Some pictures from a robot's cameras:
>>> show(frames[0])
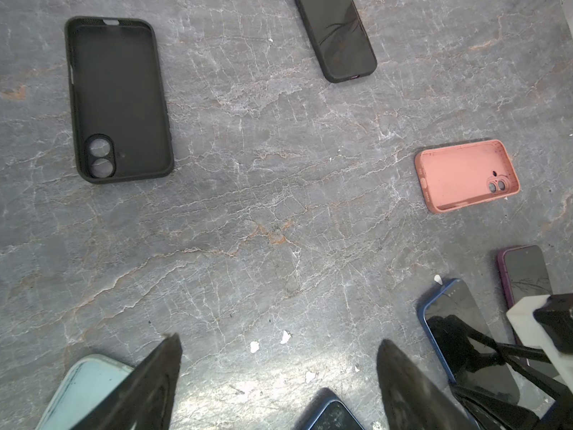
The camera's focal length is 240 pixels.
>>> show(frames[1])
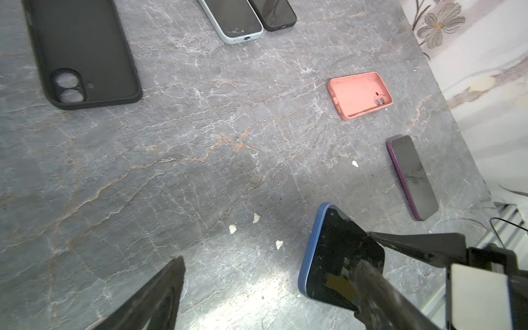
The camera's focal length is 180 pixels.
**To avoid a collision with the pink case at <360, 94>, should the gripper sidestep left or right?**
left

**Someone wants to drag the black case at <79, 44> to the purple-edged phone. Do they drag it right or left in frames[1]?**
right

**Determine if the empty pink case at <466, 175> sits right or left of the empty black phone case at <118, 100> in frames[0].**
right

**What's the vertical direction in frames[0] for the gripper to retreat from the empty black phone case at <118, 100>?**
down

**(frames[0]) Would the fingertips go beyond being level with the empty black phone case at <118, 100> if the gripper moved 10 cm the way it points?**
no

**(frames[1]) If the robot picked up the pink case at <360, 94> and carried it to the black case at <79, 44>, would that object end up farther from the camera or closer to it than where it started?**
closer

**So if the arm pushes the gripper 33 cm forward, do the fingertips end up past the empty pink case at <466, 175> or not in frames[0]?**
yes

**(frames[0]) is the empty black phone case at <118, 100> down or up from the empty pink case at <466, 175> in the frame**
up

